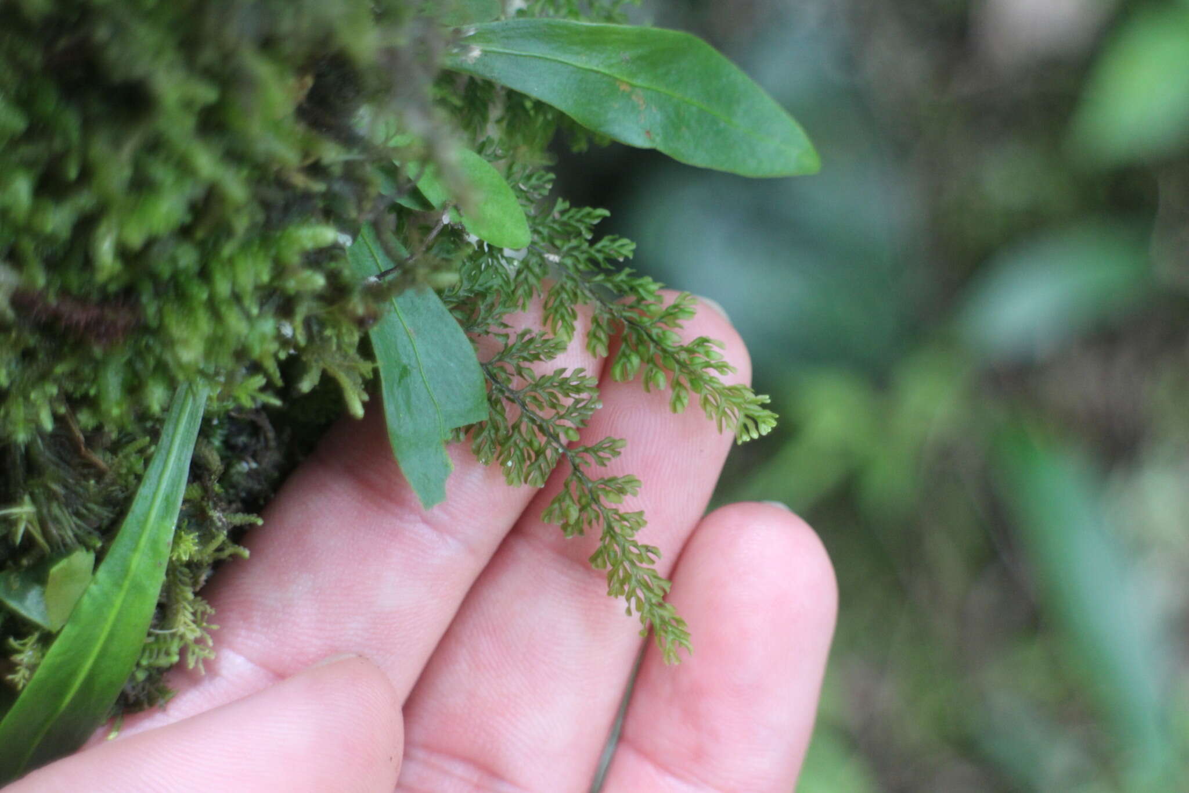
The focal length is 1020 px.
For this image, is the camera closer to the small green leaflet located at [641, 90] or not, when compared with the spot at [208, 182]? No
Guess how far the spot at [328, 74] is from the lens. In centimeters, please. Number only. 7.8
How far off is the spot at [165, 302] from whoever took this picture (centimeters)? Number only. 7.8
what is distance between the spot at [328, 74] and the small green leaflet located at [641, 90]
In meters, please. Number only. 0.031
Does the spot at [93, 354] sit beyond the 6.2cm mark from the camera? Yes
